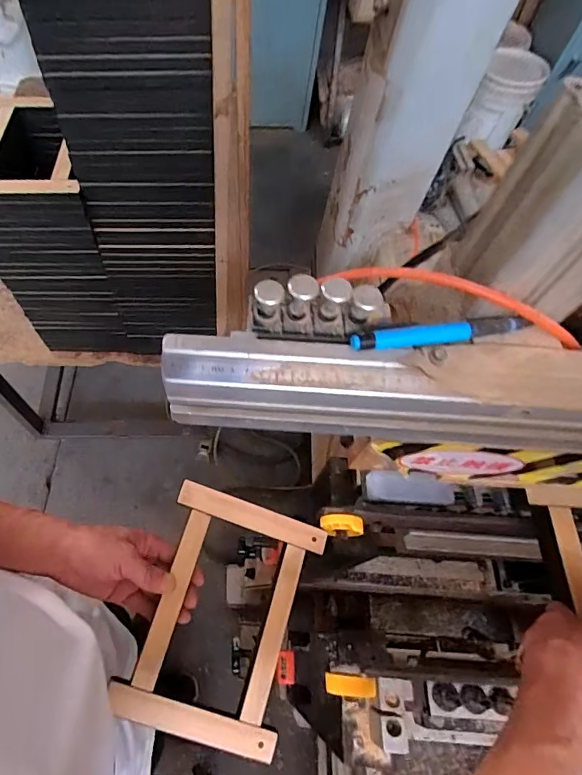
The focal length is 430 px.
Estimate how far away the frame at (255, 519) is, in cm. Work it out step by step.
Edges: (264, 507), (183, 739)
Real size across the view ~ 26.8 cm
Apparent size = sqrt((264 - 183)**2 + (739 - 507)**2) = 246 px
Depth = focal length * real size / apparent size = 430 * 26.8 / 246 = 46.8 cm
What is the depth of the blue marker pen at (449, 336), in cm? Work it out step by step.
Edges: (349, 343), (528, 324)
Real size across the view ~ 12.0 cm
Apparent size = sqrt((528 - 349)**2 + (343 - 324)**2) = 180 px
Depth = focal length * real size / apparent size = 430 * 12.0 / 180 = 28.7 cm
